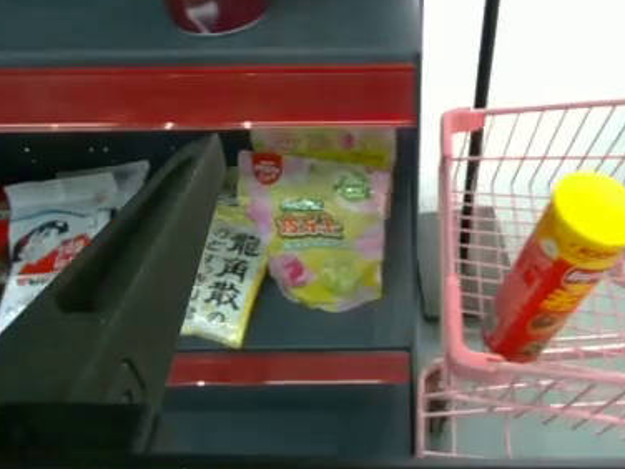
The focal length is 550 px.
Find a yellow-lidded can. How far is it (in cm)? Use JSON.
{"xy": [592, 223], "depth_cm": 39.4}
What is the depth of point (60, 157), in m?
0.829
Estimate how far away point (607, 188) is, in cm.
41.5
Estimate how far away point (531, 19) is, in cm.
212.0
